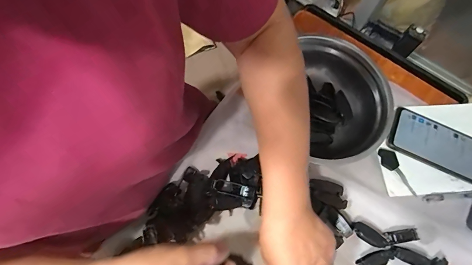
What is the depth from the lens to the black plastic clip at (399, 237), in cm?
38.5
